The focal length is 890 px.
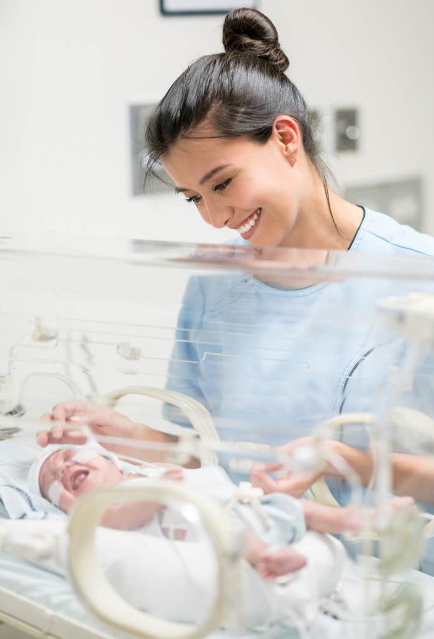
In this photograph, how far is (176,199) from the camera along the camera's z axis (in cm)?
249

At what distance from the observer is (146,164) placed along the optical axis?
4.67 ft

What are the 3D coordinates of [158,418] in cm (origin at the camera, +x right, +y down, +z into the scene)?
(-7, 12, 110)

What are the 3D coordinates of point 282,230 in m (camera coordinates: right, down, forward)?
(0.10, -0.13, 1.34)

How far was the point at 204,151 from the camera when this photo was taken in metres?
1.26

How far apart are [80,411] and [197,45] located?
1.64 meters

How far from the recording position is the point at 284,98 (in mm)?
1328

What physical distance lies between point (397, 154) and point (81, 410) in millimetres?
2340

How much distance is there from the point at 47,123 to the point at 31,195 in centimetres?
18

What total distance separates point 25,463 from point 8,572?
147 mm

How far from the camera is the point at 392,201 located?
3130 mm

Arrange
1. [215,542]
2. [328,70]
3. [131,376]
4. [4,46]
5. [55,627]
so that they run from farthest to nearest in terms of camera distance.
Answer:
1. [328,70]
2. [4,46]
3. [131,376]
4. [55,627]
5. [215,542]

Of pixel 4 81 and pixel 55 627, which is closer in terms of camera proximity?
pixel 55 627

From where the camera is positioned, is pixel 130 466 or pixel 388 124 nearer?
pixel 130 466

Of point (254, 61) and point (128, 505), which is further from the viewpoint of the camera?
point (254, 61)

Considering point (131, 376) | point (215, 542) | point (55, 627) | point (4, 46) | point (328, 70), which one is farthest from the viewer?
point (328, 70)

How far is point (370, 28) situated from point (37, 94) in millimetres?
1322

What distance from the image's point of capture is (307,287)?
1.03m

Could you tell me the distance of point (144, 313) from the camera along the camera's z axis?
115 centimetres

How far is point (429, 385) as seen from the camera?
0.93 m

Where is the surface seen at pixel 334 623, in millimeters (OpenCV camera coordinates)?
(114, 296, 870)

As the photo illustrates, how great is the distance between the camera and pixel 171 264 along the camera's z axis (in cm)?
104

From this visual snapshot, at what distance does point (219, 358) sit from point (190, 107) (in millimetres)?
363
